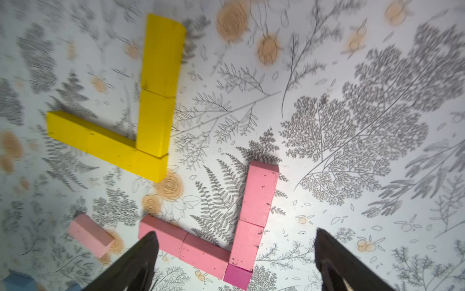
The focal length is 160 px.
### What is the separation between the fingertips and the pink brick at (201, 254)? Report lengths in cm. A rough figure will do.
About 14 cm.

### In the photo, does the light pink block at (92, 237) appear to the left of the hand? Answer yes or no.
Yes.

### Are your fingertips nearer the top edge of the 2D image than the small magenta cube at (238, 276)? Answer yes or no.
Yes.

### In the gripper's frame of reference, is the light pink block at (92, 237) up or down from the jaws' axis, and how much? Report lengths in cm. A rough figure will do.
13 cm down.

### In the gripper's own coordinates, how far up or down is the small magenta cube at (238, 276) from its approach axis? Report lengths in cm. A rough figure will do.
14 cm down.

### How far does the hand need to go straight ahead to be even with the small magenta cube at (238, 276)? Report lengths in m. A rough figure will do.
About 0.05 m.

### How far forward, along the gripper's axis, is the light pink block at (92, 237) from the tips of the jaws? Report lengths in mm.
About 98 mm.

